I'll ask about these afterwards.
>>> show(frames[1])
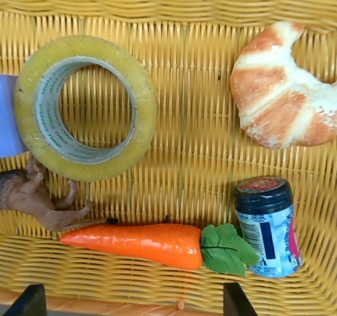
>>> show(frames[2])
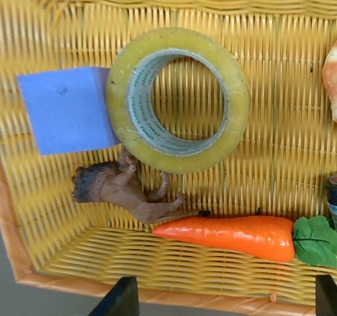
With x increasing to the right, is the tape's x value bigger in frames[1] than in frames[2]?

No

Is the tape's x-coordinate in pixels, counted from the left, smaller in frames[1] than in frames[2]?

Yes

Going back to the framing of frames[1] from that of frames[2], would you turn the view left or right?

Right

